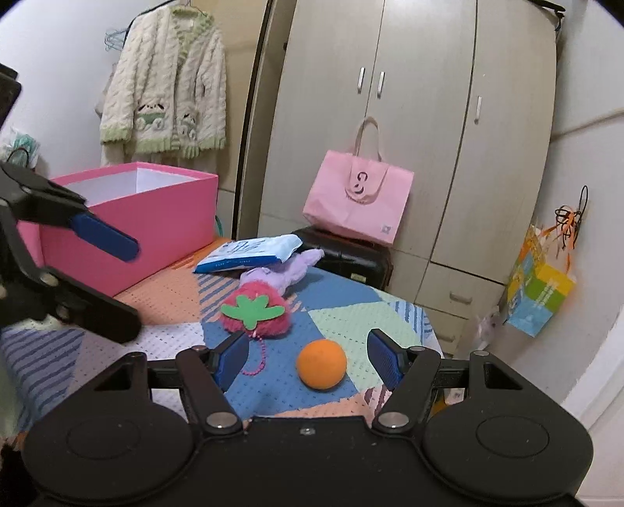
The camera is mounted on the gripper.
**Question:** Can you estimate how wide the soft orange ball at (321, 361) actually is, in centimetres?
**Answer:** Roughly 4.1 cm.

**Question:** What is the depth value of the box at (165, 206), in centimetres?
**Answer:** Depth: 32.2 cm.

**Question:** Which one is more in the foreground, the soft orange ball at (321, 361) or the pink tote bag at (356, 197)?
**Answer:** The soft orange ball is in front.

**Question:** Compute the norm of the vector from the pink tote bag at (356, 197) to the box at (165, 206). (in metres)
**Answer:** Best guess: 0.694 m.

